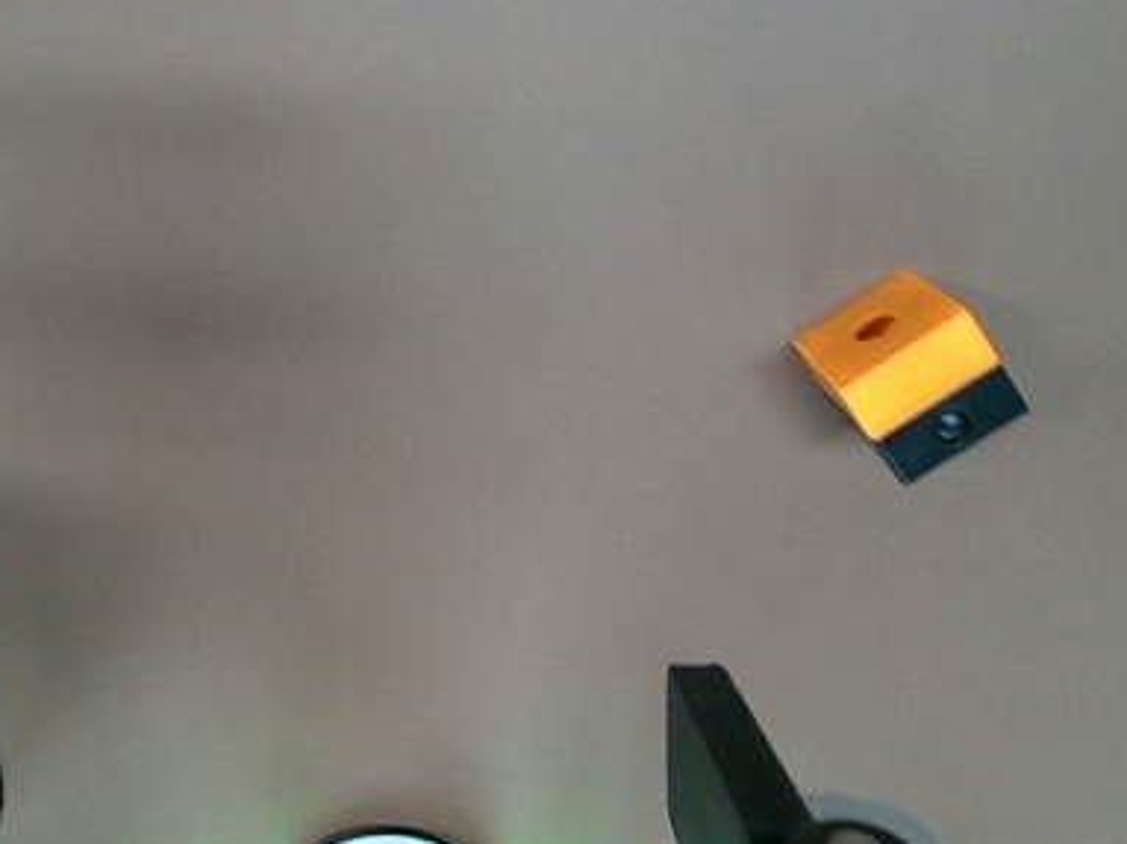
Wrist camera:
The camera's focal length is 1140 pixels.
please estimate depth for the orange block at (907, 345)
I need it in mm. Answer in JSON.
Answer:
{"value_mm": 542}
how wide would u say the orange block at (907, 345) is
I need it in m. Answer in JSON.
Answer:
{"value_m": 0.074}
